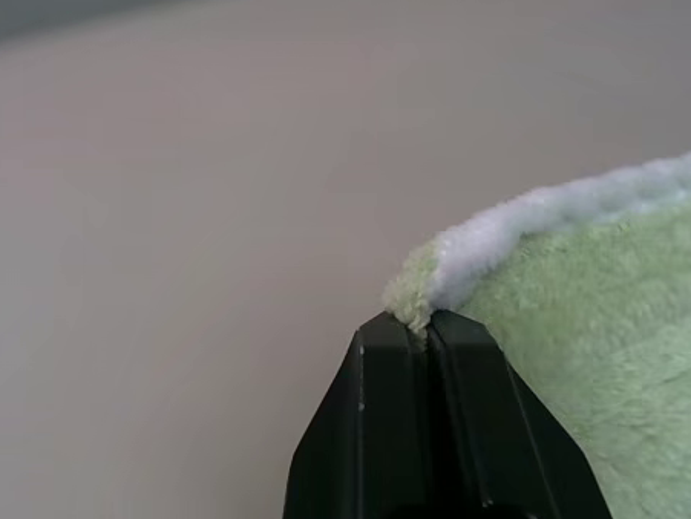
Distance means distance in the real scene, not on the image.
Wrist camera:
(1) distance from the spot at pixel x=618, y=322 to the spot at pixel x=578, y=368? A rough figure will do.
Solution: roughly 1 cm
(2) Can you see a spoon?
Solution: no
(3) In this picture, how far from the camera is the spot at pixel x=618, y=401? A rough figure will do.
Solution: roughly 10 cm
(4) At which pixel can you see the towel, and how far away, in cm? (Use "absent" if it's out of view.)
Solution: x=653, y=355, 10 cm
